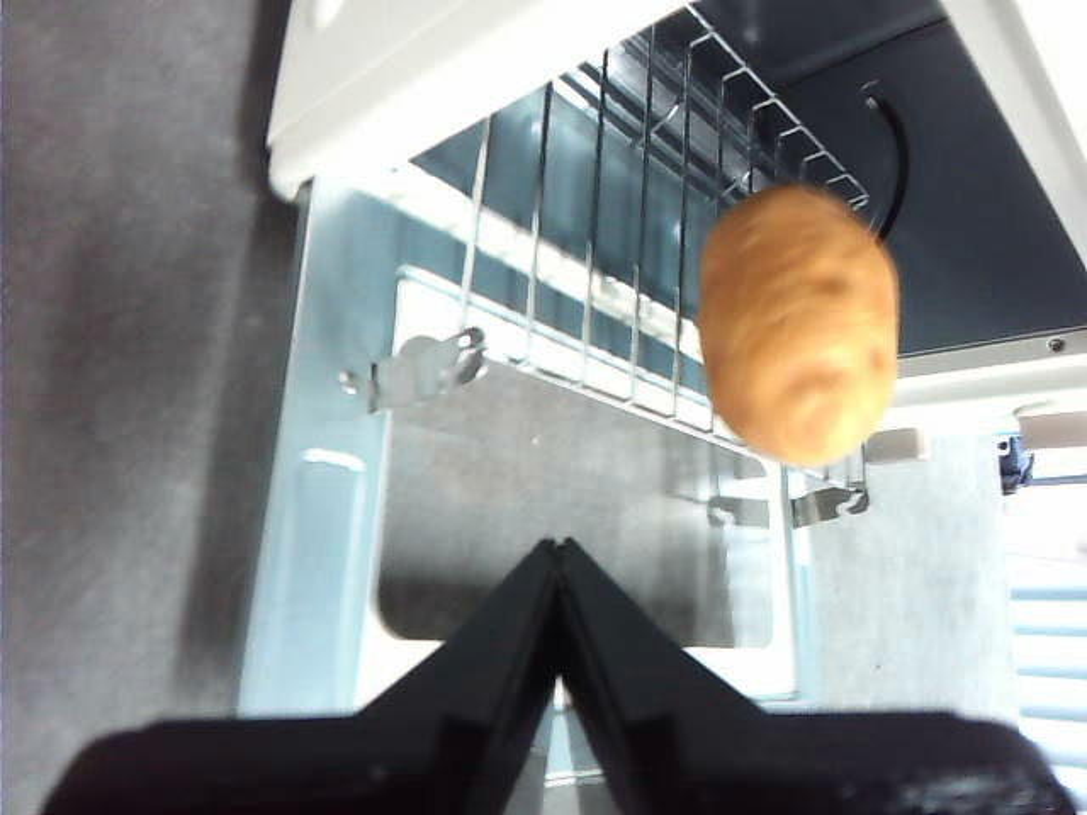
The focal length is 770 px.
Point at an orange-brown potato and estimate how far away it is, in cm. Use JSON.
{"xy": [799, 313], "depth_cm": 24.7}
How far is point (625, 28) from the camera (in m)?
0.158
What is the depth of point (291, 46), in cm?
22.2
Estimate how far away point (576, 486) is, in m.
0.335
